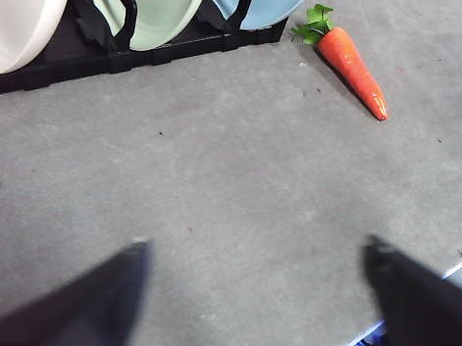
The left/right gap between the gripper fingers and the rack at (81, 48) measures 18.3 centimeters to the left.
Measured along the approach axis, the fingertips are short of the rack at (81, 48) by 36.1 centimeters.
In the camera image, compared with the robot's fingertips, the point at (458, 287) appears lower.
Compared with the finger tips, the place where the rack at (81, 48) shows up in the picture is higher.
